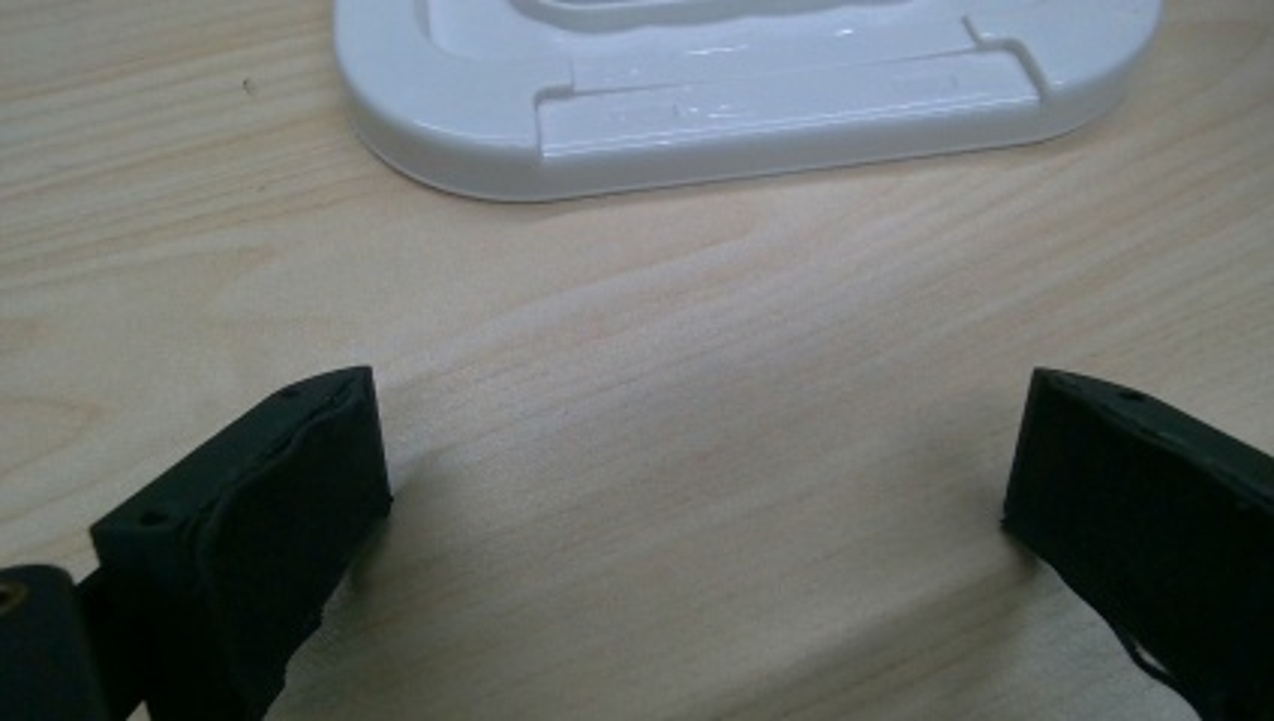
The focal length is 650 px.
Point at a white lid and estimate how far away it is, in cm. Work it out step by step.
Location: (533, 97)
Edges: (353, 100), (1116, 100)
Size in pixels = 1116 - 353 = 763 px
Real size ≈ 14.5 cm
Depth = focal length · real size / size in pixels = 650 · 14.5 / 763 = 12.4 cm
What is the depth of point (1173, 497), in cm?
6.5
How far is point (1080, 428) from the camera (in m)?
0.074
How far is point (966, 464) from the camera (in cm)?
10.0
